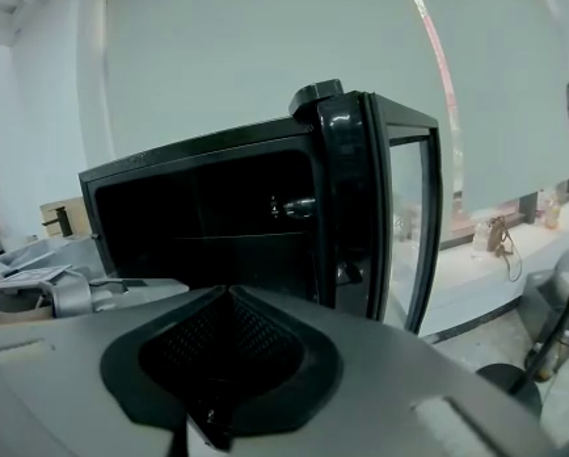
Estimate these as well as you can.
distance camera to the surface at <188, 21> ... 52 centimetres
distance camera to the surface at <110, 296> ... 12 centimetres
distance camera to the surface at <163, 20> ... 50 centimetres
